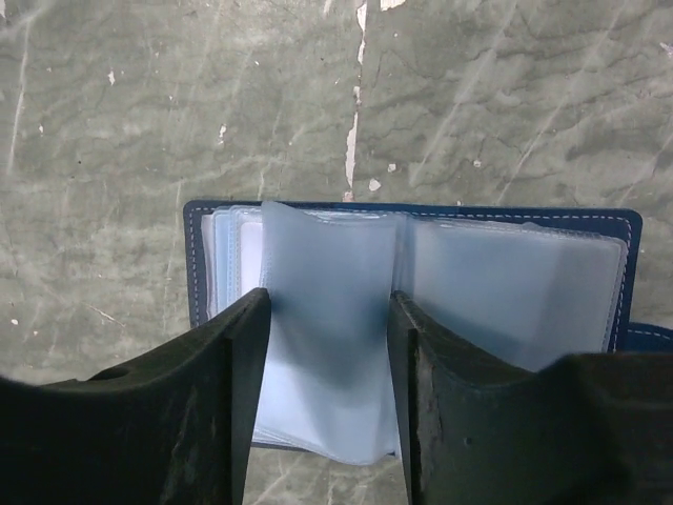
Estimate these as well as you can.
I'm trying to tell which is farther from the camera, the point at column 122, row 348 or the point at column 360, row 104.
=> the point at column 122, row 348
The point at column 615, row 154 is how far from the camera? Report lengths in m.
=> 0.133 m
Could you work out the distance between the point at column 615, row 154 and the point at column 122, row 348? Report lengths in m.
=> 0.207 m
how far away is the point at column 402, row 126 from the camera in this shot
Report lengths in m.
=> 0.142 m
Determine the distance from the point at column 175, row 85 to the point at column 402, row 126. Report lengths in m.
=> 0.084 m
